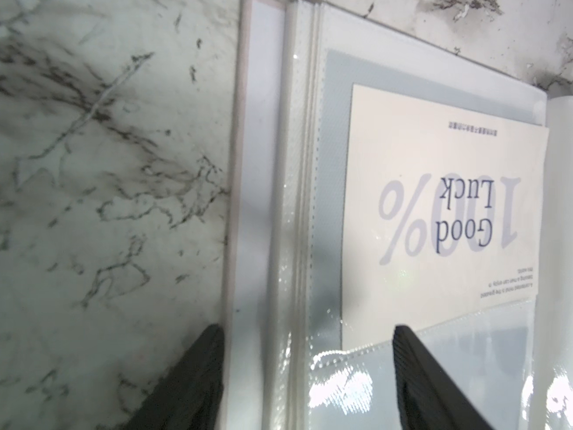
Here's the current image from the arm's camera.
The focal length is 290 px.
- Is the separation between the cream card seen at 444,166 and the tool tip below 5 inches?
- Yes
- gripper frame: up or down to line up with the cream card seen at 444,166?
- Up
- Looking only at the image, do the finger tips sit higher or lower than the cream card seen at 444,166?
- Lower
